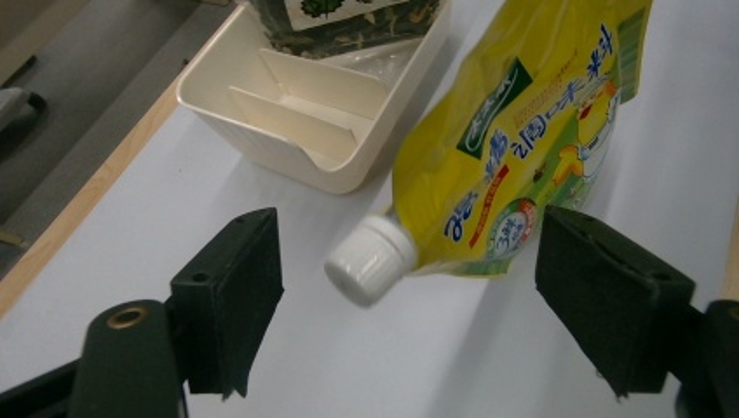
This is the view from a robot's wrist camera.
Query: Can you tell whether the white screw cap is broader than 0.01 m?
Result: yes
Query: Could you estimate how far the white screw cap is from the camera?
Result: roughly 0.10 m
